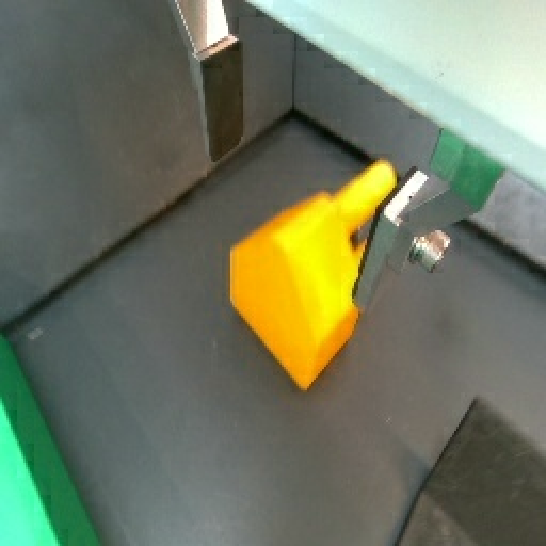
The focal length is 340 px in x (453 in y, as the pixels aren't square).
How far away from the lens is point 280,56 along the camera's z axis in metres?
0.299

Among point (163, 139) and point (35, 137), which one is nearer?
point (35, 137)

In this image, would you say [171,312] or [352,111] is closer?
[171,312]

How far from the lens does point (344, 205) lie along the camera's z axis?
182 mm

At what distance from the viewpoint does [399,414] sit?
0.579ft

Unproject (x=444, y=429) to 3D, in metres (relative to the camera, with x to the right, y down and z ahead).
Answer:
(0.093, 0.061, 0.173)

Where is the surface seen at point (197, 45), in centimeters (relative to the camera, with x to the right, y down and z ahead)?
(-3.0, -7.5, 14.4)

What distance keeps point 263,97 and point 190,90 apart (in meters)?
0.067

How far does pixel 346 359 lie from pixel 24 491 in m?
0.152

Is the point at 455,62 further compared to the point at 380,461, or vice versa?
the point at 380,461

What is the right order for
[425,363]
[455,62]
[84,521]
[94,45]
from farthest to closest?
[94,45] → [425,363] → [84,521] → [455,62]

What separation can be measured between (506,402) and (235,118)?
0.606 ft

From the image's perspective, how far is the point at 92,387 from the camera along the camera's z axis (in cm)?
18.1

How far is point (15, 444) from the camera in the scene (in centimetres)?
11.7

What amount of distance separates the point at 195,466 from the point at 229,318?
67 millimetres

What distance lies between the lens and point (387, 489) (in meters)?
0.159

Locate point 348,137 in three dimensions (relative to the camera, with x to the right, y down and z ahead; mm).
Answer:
(69, -87, 282)

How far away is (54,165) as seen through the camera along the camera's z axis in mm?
203

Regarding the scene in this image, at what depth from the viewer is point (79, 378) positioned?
0.603 ft

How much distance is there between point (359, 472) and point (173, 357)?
109mm

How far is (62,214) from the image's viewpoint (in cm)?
20.6

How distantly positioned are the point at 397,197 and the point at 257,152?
0.195 metres

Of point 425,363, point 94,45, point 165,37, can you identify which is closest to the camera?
point 425,363
